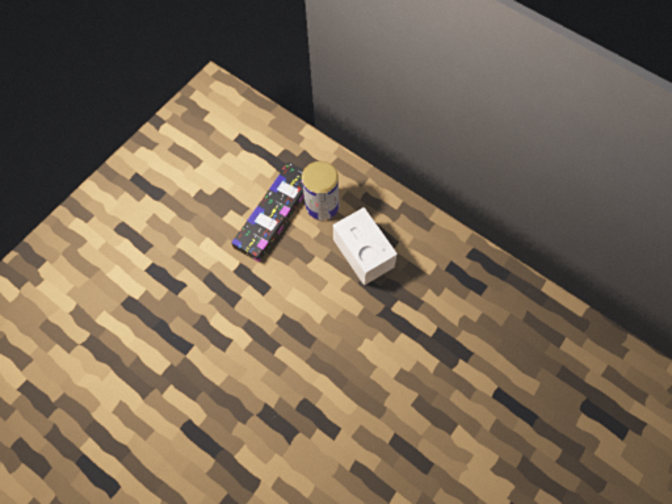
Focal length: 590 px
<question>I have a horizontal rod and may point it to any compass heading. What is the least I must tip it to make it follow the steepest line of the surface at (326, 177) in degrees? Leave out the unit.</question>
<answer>0</answer>
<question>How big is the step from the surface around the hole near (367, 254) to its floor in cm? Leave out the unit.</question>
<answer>1</answer>
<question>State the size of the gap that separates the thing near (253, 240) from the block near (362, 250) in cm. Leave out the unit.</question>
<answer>10</answer>
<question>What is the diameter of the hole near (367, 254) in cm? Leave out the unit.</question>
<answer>3</answer>
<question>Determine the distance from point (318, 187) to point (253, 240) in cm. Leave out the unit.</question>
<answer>17</answer>
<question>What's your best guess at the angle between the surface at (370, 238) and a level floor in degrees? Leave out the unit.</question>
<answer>0</answer>
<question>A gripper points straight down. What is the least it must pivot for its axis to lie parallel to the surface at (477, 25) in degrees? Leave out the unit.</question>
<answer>0</answer>
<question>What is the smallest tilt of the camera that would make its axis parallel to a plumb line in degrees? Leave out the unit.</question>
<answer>23</answer>
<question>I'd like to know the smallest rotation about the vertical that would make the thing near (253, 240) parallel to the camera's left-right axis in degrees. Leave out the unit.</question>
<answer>60</answer>
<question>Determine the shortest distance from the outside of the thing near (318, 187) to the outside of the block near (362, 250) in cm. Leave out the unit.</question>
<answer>4</answer>
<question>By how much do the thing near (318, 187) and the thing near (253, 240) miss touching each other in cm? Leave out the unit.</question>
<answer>1</answer>
